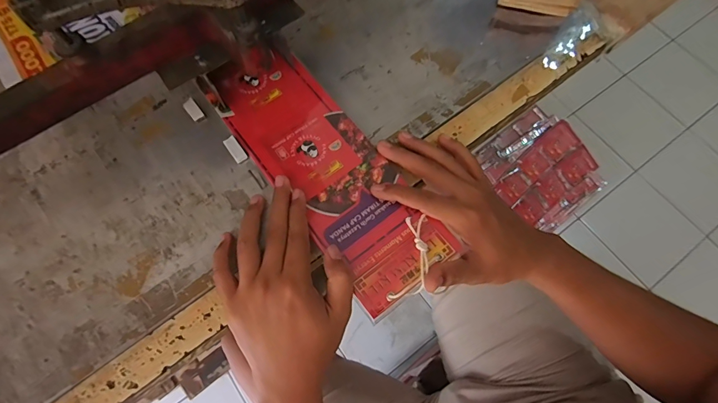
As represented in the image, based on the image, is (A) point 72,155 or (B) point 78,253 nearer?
(B) point 78,253

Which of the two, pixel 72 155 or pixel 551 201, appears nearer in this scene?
pixel 72 155

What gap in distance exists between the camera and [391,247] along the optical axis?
34.9 cm

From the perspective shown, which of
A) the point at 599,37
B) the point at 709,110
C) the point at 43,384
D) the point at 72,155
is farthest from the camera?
the point at 709,110

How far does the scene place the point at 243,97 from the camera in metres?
0.404

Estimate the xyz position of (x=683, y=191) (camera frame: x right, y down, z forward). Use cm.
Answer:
(115.1, -3.4, 135.2)

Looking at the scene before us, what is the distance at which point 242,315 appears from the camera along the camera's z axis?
1.022 feet

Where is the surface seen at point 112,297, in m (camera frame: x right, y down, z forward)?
(-0.216, 0.084, 0.334)

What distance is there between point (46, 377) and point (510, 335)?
0.486m

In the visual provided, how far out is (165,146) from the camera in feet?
1.276

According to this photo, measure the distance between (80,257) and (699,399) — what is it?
601 mm

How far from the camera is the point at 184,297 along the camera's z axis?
13.23 inches

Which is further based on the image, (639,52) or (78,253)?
(639,52)

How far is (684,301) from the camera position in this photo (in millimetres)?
1426

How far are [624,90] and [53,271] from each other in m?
1.896

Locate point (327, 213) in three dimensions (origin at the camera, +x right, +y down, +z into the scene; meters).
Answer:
(-0.030, 0.012, 0.359)

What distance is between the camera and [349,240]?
1.153 feet

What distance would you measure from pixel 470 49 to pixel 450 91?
0.060 metres

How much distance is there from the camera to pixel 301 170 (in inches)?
14.77

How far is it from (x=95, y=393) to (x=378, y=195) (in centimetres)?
28.9

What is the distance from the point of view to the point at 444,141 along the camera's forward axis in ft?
1.255

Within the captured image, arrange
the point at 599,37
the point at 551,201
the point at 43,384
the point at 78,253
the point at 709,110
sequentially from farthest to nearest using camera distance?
the point at 709,110 > the point at 551,201 > the point at 599,37 > the point at 78,253 > the point at 43,384

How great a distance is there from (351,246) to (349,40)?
0.781ft
